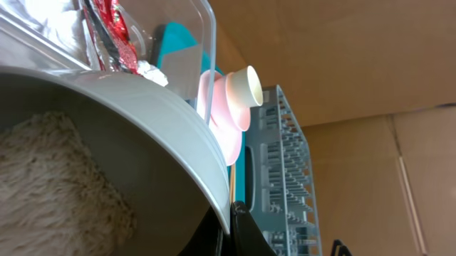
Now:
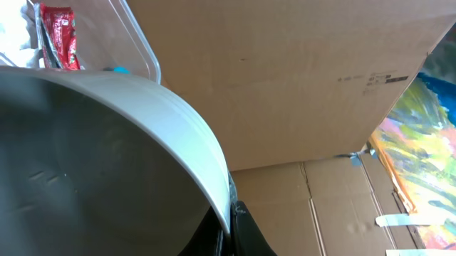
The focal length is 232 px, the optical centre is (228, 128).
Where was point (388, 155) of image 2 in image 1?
out of view
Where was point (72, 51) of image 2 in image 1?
[115, 7]
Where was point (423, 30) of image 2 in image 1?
out of view
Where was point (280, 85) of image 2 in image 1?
[366, 20]
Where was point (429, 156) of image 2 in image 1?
out of view
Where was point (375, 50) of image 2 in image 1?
out of view
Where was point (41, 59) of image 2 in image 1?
[84, 21]
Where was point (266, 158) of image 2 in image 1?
[343, 112]
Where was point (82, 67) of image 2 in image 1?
[134, 27]
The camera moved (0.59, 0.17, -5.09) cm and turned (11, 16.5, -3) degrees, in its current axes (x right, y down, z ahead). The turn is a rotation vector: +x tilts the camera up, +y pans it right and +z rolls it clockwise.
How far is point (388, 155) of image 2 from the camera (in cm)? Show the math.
Same point in image 1: out of view, so can't triangulate
Depth ~ 114.8 cm
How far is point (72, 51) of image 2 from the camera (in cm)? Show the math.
Same point in image 1: (115, 7)
Lens distortion: small
With the camera's turn undone = (115, 7) rotated by (-11, -16.5, 3) degrees = (39, 34)
Parallax in x = 39 - 72 = -33 px
Pixels from centre = 39 - 228 = -189 px
Depth = (focal length * move right - pixels from centre * move ahead) / parallax = (232 * 0.59 - (-189) * (-5.09)) / (-33) = (136.88 - 962.01) / (-33) = -825.13 / (-33) = 25.0 cm
